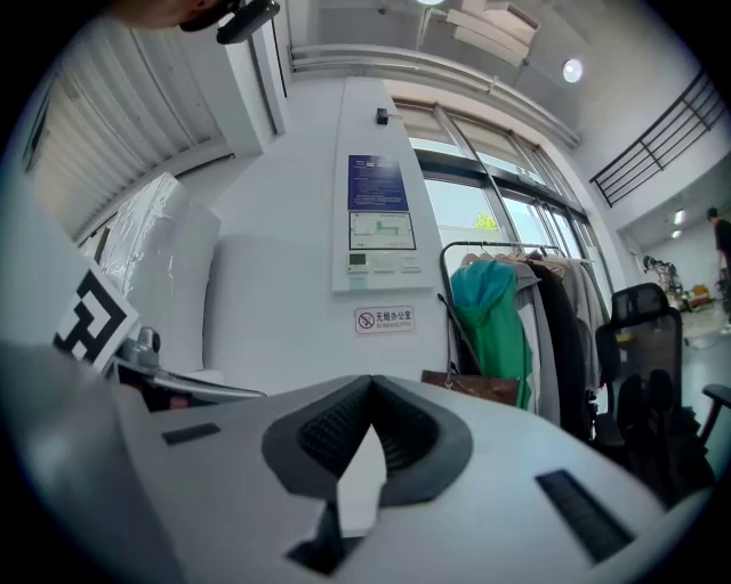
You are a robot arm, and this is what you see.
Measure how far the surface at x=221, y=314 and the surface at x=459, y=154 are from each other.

2.612 m

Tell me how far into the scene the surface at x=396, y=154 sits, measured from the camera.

0.919 m

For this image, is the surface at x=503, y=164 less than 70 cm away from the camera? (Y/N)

N

